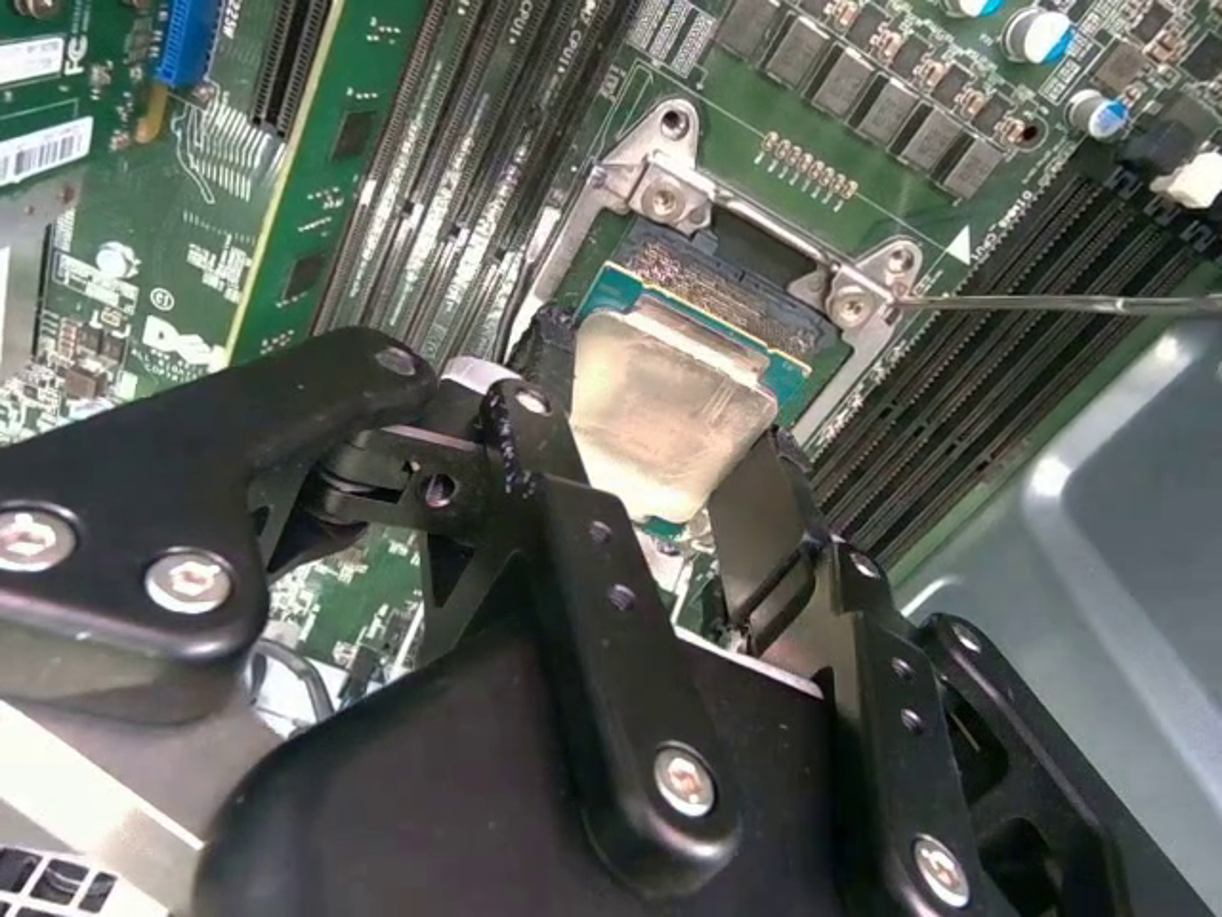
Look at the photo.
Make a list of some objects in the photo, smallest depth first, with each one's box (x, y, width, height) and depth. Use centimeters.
- gray metal panel: [0, 693, 279, 220]; 5.3 cm
- cylindrical capacitor: [1002, 8, 71, 55]; 12.9 cm
- white plastic connector: [1151, 151, 71, 59]; 13.3 cm
- cylindrical capacitor: [1065, 90, 63, 51]; 13.7 cm
- blue connector: [157, 0, 64, 88]; 14.0 cm
- metal CPU socket bracket: [512, 97, 410, 342]; 14.7 cm
- green computer motherboard: [0, 0, 1222, 674]; 15.7 cm
- gray metal panel: [899, 321, 323, 592]; 16.4 cm
- cylindrical capacitor: [95, 241, 44, 38]; 16.4 cm

